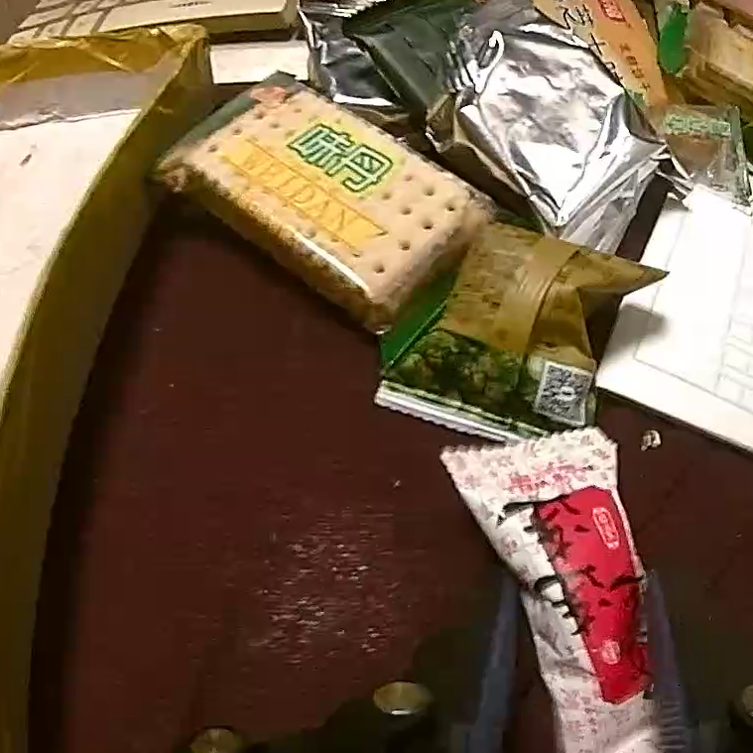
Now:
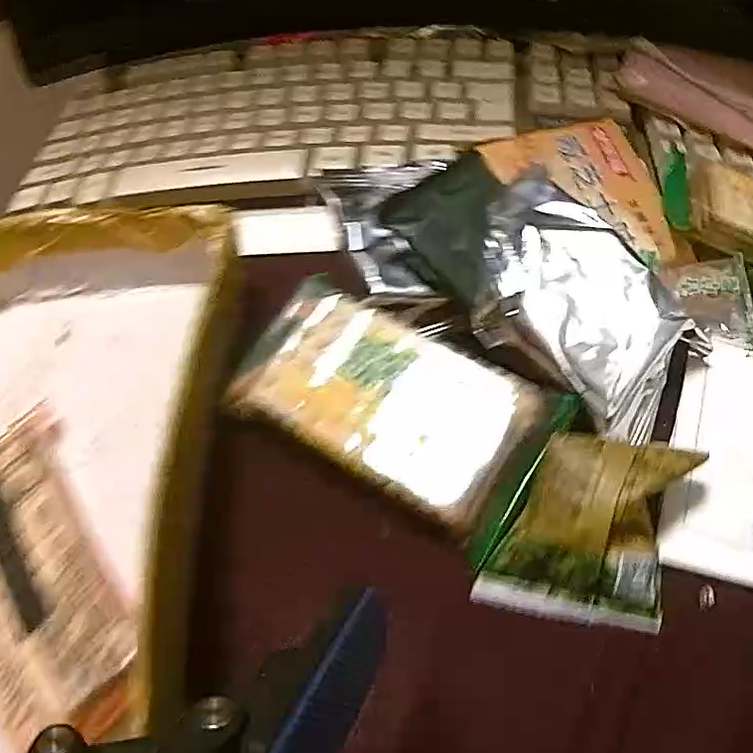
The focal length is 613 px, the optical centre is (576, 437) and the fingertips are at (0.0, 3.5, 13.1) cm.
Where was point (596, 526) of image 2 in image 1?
[517, 322]
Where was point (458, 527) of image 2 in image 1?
[376, 311]
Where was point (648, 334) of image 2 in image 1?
[616, 153]
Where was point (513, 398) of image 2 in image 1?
[460, 203]
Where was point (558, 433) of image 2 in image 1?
[490, 224]
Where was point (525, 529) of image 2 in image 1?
[440, 322]
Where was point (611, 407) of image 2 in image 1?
[562, 215]
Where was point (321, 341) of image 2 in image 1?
[269, 124]
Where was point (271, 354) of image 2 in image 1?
[216, 130]
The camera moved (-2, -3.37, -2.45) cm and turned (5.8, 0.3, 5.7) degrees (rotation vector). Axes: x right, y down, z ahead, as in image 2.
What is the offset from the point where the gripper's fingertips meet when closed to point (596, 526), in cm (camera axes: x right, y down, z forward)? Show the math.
In image 1: (517, 322)
Lens distortion: small
With the camera's turn undone = (517, 322) rotated by (-5.8, -0.3, -5.7) degrees = (507, 392)
Disparity in y = 392 − 526 = -134 px
Pixels from centre = 392 − 437 = -45 px
Depth = (focal length × move down − pixels from centre × move ahead) / disparity = (613 × (-3.37) − (-45) × (-2.45)) / (-134) = (-2065.81 − 110.25) / (-134) = -2176.06 / (-134) = 16.2 cm
Right of the camera = (x − centre x) × depth / focal length = (596 − 576) × 16.2 / 613 = 0.5 cm
Down from the camera = (y − centre y) × depth / focal length = (526 − 437) × 16.2 / 613 = 2.4 cm
From the fingertips = (right, down, depth) − fingertips = (0.5, 2.4, 16.2) − (0.0, 3.5, 13.1) = (0.5, -1.1, 3.1) cm
Between the fingers? no
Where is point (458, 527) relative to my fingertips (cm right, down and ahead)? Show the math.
In image 1: (376, 311)
Lens distortion: small
With the camera's turn undone = (376, 311) rotated by (-5.8, -0.3, -5.7) degrees = (367, 395)
Disparity in y = 395 − 527 = -132 px
Pixels from centre = 395 − 437 = -42 px
Depth = (focal length × move down − pixels from centre × move ahead) / disparity = (613 × (-3.37) − (-42) × (-2.45)) / (-132) = (-2065.81 − 102.9) / (-132) = -2168.71 / (-132) = 16.4 cm
Right of the camera = (x − centre x) × depth / focal length = (458 − 576) × 16.4 / 613 = -3.2 cm
Down from the camera = (y − centre y) × depth / focal length = (527 − 437) × 16.4 / 613 = 2.4 cm
From the fingertips = (right, down, depth) − fingertips = (-3.2, 2.4, 16.4) − (0.0, 3.5, 13.1) = (-3.2, -1.1, 3.3) cm
Between the fingers? no
